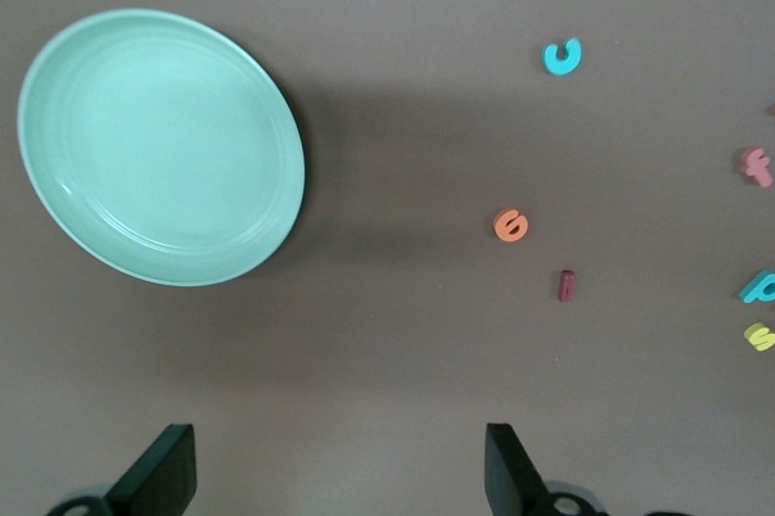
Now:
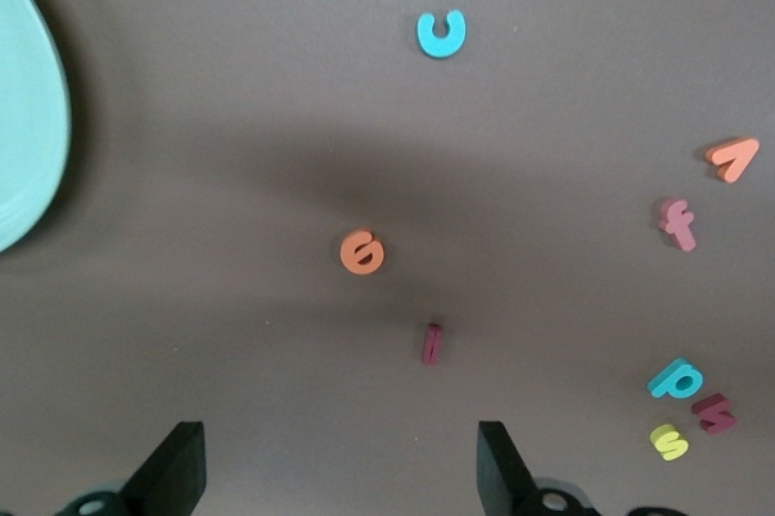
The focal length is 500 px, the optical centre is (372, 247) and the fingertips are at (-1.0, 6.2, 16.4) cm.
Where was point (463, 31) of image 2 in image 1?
[579, 52]
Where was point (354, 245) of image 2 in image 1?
[505, 221]
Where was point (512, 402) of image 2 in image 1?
[629, 321]
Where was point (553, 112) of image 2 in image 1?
[650, 99]
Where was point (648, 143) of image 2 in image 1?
[727, 108]
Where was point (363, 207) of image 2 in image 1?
[507, 191]
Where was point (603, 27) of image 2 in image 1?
[686, 31]
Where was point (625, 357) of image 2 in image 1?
[719, 275]
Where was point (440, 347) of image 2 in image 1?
[573, 287]
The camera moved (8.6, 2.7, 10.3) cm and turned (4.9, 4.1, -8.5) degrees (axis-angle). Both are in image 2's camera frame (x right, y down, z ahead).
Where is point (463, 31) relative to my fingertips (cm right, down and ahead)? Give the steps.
In image 1: (579, 52)
Lens distortion: small
Corrected for the turn = (579, 52) rotated by (-4.9, -4.1, 8.5) degrees = (555, 132)
Parallax in y = 132 − 31 = 101 px
Pixels from centre = 132 − 247 = -115 px
Depth = (focal length × move down − pixels from centre × move ahead) / parallax = (500 × 2.7 − (-115) × 10.3) / 101 = (1350 − (-1184.5)) / 101 = 2534.5 / 101 = 25.1 cm
Right of the camera = (x − centre x) × depth / focal length = (463 − 372) × 25.1 / 500 = 4.6 cm
Down from the camera = (y − centre y) × depth / focal length = (31 − 247) × 25.1 / 500 = -10.8 cm
Offset = (right, down, depth) − fingertips = (4.6, -10.8, 25.1) − (-1.0, 6.2, 16.4) = (5.6, -17.0, 8.7) cm
Is that point where the fingertips would close? no
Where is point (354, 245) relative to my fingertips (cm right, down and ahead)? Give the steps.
In image 1: (505, 221)
Lens distortion: small
Corrected for the turn = (505, 221) rotated by (-4.9, -4.1, 8.5) degrees = (467, 281)
Parallax in x = 467 − 354 = 113 px
Pixels from centre = 467 − 372 = 95 px
Depth = (focal length × move right − pixels from centre × move ahead) / parallax = (500 × 8.6 − 95 × 10.3) / 113 = (4300 − 978.5) / 113 = 3321.5 / 113 = 29.4 cm
Right of the camera = (x − centre x) × depth / focal length = (354 − 372) × 29.4 / 500 = -1.1 cm
Down from the camera = (y − centre y) × depth / focal length = (245 − 247) × 29.4 / 500 = -0.1 cm
Offset = (right, down, depth) − fingertips = (-1.1, -0.1, 29.4) − (-1.0, 6.2, 16.4) = (-0.1, -6.3, 13.0) cm
Is that point where the fingertips would close? no
